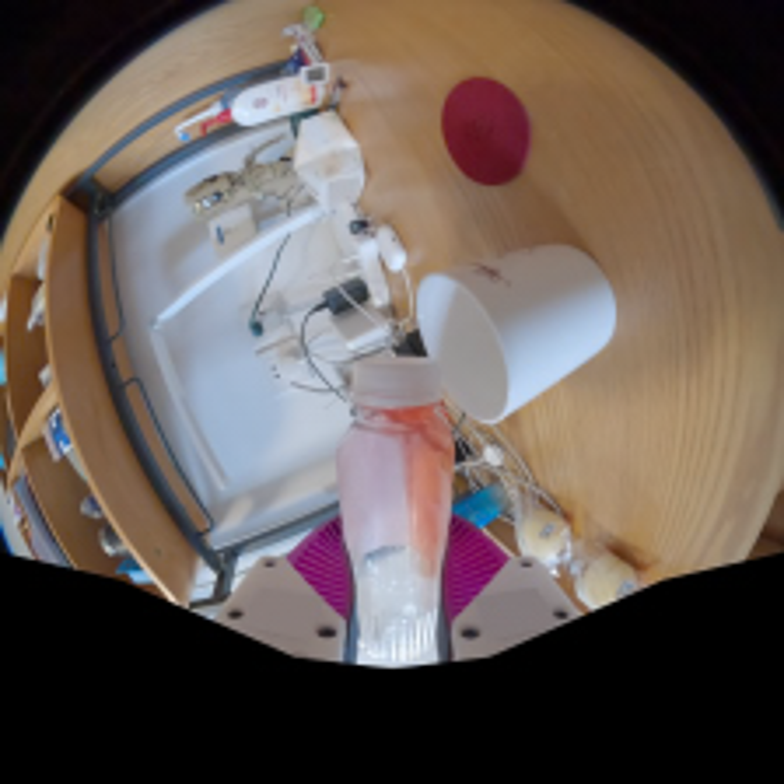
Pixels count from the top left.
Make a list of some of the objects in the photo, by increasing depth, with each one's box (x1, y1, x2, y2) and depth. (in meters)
white cup: [416, 245, 616, 424], 0.104 m
white box: [294, 112, 364, 210], 0.300 m
white box: [332, 304, 392, 354], 0.427 m
black power adapter: [322, 276, 371, 315], 0.434 m

